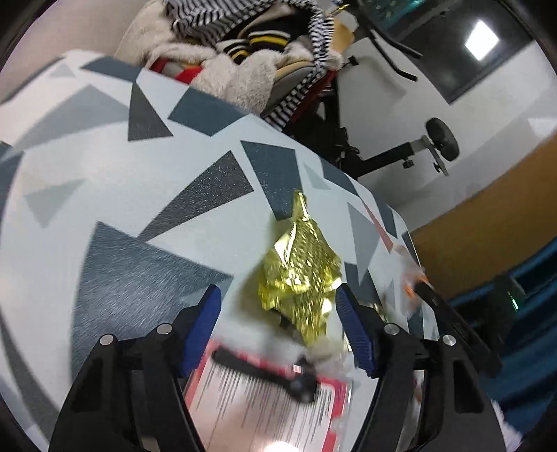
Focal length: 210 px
pixel (297, 281) depth value: 161 mm.
pixel (404, 80) depth: 775 mm.
Distance (pixel (435, 276), pixel (404, 80)): 990 mm.
